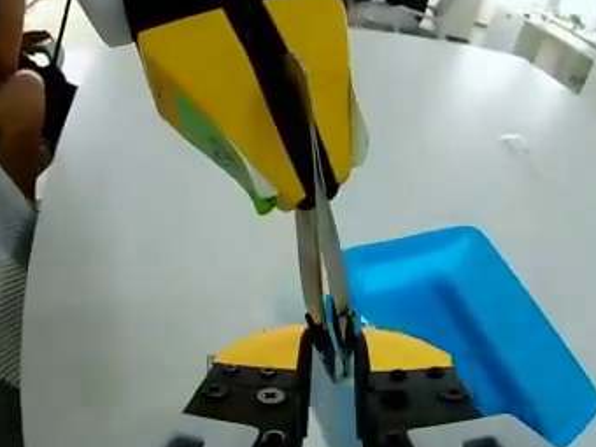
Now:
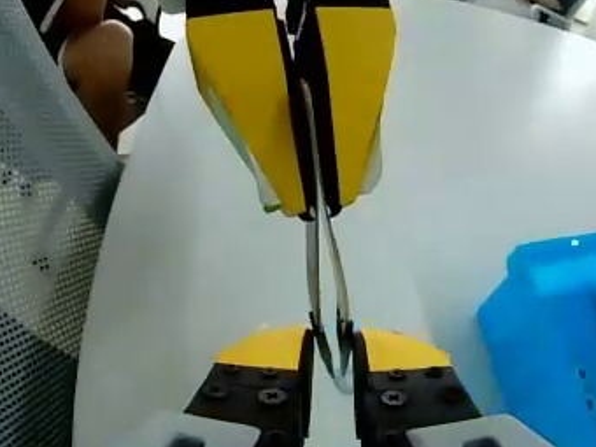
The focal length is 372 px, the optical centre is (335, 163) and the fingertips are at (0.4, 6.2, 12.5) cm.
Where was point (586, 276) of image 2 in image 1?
[429, 270]
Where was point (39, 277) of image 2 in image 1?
out of view
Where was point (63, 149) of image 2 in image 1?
out of view
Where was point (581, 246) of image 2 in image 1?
[418, 244]
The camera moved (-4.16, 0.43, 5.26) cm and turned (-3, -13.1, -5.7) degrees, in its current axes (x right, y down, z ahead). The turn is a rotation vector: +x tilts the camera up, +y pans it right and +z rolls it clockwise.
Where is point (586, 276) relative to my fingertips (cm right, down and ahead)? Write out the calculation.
Same point in image 1: (429, 270)
Lens distortion: too large to triangulate
Depth by eye ≈ 19.0 cm
Right of the camera ≈ 16.0 cm
Down from the camera ≈ 7.2 cm
Offset = (right, down, depth) - fingertips = (16.0, 7.2, 19.0) - (0.4, 6.2, 12.5) = (15.6, 1.0, 6.5) cm
If I closed now, would that point be between the fingertips? no
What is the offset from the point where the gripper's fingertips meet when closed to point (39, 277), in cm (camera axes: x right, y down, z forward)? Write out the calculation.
Same point in image 1: out of view, so can't triangulate
Depth by eye ≈ 14.7 cm
Right of the camera ≈ -16.1 cm
Down from the camera ≈ 6.2 cm
Offset = (right, down, depth) - fingertips = (-16.1, 6.2, 14.7) - (0.4, 6.2, 12.5) = (-16.5, 0.0, 2.2) cm
If I closed now, would that point be between the fingertips? no
